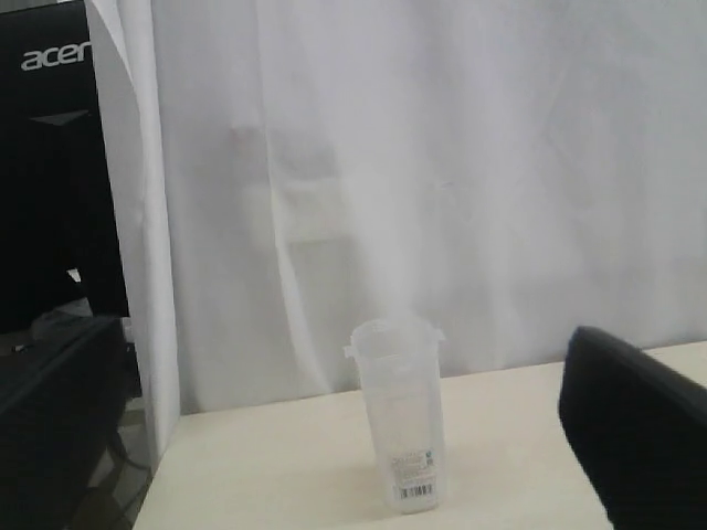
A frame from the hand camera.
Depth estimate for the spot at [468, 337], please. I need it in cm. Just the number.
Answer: 69.6
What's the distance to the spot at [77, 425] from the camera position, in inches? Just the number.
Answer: 3.4
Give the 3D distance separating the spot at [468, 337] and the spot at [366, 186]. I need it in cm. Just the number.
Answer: 24.1
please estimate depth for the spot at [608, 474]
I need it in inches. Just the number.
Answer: 3.5
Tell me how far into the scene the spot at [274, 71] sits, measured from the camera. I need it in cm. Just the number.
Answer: 57.7
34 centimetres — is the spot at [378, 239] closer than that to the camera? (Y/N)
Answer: N
